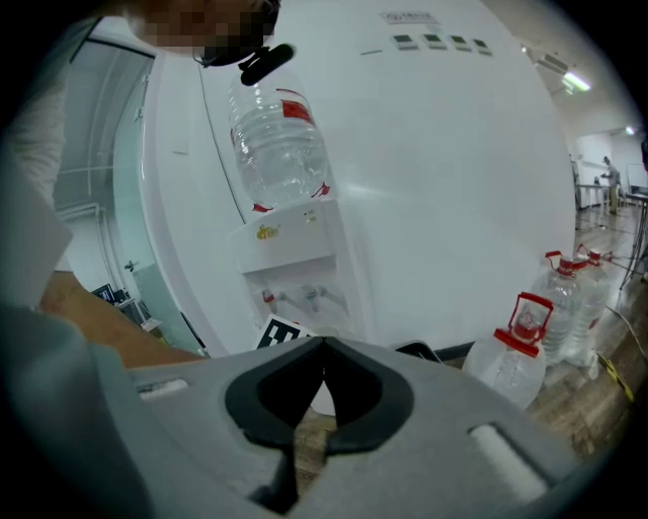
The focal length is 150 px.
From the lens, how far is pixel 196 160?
1.973ft

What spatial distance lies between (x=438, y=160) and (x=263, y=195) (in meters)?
0.569

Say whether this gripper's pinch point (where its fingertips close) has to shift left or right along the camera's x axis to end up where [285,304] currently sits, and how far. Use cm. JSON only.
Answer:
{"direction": "left", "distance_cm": 10.2}

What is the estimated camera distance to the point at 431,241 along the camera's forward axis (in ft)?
1.565

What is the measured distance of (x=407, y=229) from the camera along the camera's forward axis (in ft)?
1.608

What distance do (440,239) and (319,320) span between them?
49.2cm

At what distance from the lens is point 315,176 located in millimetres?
362

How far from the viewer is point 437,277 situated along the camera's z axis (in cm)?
50.2

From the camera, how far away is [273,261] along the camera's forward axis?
0.313 m

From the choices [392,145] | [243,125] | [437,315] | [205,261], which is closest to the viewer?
[243,125]

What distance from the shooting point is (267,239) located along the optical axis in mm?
304

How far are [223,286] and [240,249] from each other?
58.1 cm

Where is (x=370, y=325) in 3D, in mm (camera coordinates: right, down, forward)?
(201, 300, 639)

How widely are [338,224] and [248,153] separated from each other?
291 mm

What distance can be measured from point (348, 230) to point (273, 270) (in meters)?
0.310

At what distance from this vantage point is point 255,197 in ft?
1.239

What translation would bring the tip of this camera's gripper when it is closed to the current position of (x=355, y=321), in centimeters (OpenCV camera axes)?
(7.9, 9.4, 23.3)

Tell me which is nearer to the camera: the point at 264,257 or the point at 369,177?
the point at 264,257

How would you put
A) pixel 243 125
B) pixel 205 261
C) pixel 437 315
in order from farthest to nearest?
pixel 205 261 → pixel 437 315 → pixel 243 125

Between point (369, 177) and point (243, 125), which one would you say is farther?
point (369, 177)

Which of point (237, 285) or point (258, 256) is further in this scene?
point (237, 285)

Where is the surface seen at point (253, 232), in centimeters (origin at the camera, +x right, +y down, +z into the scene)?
(-15.5, -5.8, 31.1)

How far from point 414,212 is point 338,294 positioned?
1.273 feet

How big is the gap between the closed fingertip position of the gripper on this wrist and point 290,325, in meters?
0.128

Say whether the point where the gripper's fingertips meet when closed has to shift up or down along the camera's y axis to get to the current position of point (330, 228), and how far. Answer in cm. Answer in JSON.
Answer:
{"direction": "up", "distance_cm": 10.7}

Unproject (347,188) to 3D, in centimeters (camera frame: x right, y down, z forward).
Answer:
(7.9, -24.9, 50.2)

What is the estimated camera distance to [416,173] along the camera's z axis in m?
0.428
